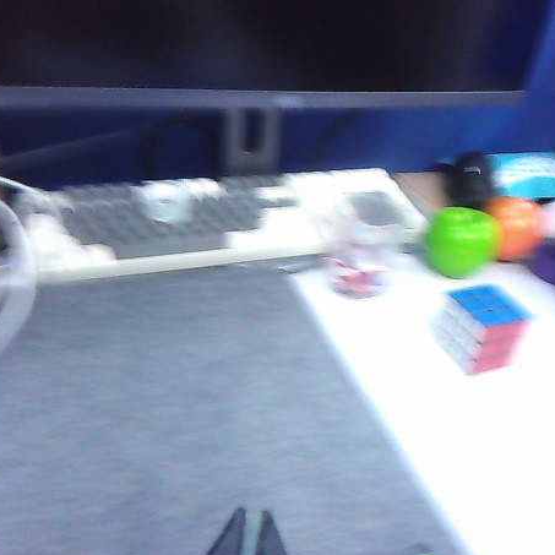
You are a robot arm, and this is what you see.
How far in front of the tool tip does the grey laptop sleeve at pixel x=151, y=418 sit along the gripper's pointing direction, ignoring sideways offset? 0.24 m
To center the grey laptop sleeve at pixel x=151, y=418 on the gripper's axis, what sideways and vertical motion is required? Left: 0.10 m; down: 0.19 m
